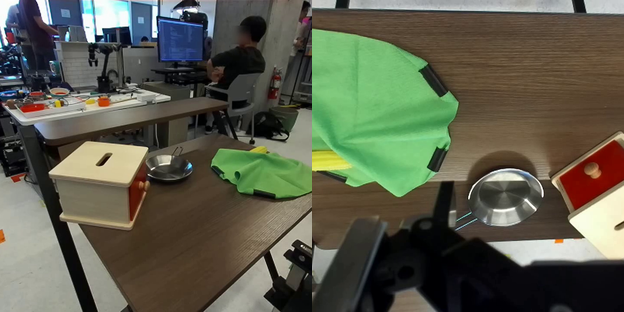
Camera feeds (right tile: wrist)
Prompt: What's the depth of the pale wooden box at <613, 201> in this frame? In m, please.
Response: 0.445

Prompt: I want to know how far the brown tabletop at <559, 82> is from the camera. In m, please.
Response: 0.461

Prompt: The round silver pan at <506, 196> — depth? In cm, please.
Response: 59.4

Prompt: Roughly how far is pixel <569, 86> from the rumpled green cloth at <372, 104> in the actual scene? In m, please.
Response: 0.292

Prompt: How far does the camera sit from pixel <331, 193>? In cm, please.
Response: 57.6

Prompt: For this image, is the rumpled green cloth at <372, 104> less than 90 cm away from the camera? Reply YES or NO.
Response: YES

